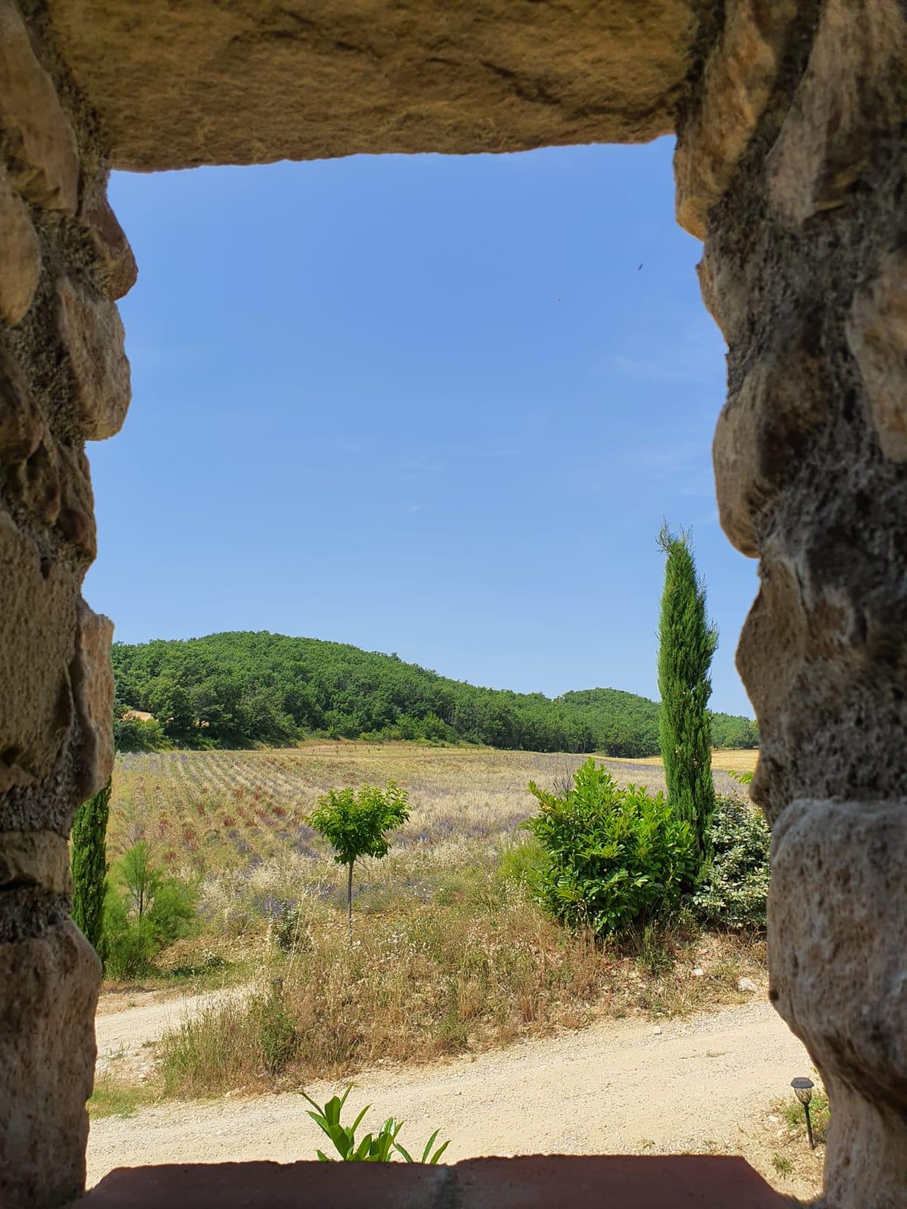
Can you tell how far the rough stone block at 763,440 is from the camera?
Relative to the camera, the rough stone block at 763,440 sits at a depth of 912mm.
